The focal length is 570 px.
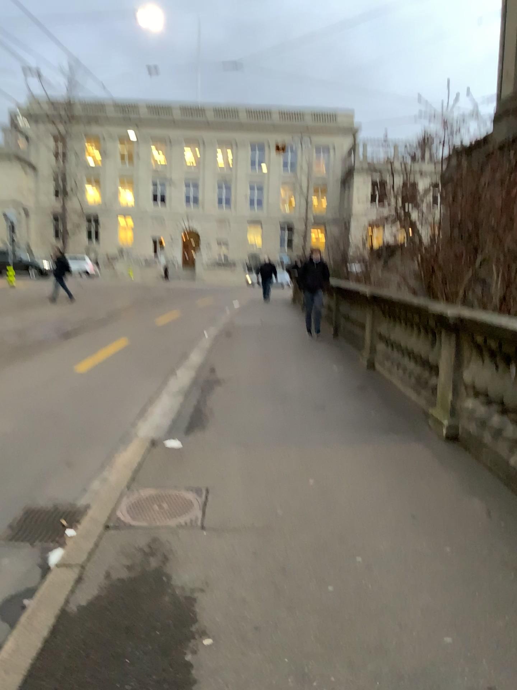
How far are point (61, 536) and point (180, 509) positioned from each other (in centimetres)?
68

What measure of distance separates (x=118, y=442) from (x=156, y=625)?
279 cm

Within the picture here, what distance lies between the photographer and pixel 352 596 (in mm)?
2545

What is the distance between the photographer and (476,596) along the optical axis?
2559 mm

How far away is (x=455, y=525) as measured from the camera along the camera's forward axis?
10.6ft

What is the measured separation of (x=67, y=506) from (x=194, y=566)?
1.32m

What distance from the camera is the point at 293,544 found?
300cm

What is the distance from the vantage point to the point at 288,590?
2578 mm

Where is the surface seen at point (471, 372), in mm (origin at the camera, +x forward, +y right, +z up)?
(4602, 1727, -279)

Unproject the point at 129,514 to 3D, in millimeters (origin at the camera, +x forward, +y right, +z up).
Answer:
(3328, -749, -1035)

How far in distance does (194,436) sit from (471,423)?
89.1 inches

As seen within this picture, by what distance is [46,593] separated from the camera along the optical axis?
2.51 m

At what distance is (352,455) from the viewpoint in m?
4.40

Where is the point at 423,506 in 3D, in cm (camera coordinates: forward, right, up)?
(347, 101, -103)

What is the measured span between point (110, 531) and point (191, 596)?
0.80 metres

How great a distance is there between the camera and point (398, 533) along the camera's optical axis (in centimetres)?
313

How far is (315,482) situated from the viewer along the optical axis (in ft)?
12.6
